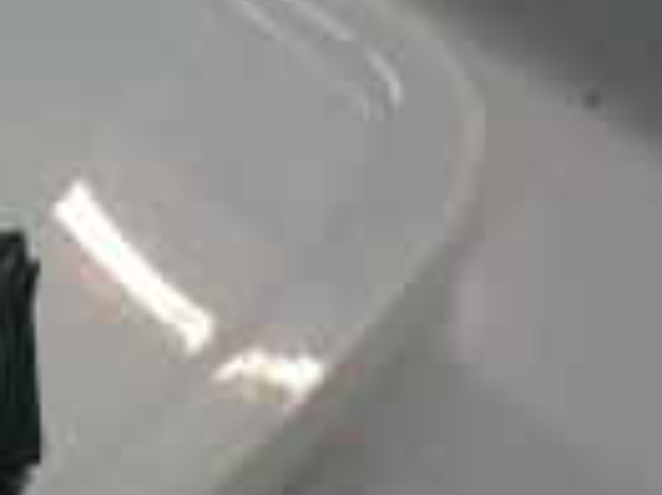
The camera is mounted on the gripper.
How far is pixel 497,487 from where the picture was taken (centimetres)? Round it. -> 18 cm
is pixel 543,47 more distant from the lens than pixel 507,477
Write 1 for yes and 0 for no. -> 1
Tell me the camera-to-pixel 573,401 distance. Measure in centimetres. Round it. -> 19 cm
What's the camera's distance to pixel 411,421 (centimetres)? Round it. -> 19 cm
